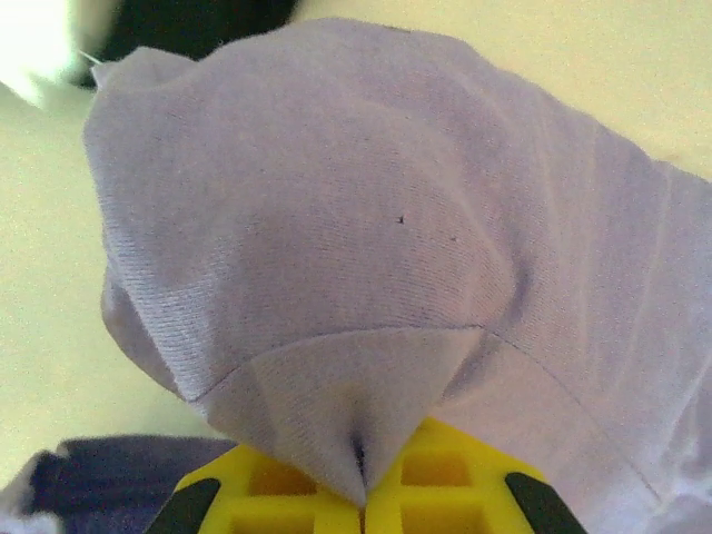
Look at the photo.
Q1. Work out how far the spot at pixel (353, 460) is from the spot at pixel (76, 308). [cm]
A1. 16.2 centimetres.

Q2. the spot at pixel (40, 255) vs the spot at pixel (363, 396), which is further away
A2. The spot at pixel (40, 255).

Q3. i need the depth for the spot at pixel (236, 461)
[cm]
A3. 6.8 centimetres.

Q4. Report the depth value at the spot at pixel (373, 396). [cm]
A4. 6.6 centimetres.

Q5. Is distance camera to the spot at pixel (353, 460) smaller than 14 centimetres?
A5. Yep.

